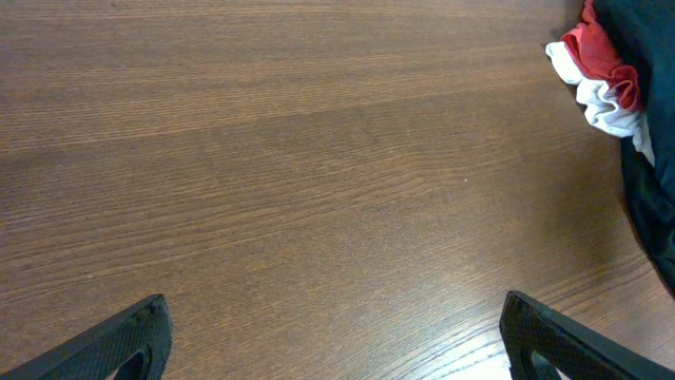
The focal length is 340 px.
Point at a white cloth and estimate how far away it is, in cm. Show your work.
Pixel: (619, 121)
Edge pixels: (551, 60), (652, 150)
Size in pixels = sqrt((652 - 551)^2 + (150 - 60)^2) = 135 px
Actual size ≈ 18.6 cm
Distance from the camera = focal length * actual size / size in pixels = 340 * 18.6 / 135 = 46.8 cm
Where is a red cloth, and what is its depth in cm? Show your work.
Pixel: (598, 61)
Edge pixels: (579, 24), (632, 110)
Size in pixels = sqrt((632 - 579)^2 + (110 - 24)^2) = 101 px
Actual size ≈ 15.7 cm
Distance from the camera = focal length * actual size / size in pixels = 340 * 15.7 / 101 = 52.9 cm
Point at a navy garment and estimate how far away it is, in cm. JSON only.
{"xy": [636, 21], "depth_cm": 49.2}
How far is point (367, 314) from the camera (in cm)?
28.8
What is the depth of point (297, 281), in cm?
27.9
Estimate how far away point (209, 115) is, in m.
0.303
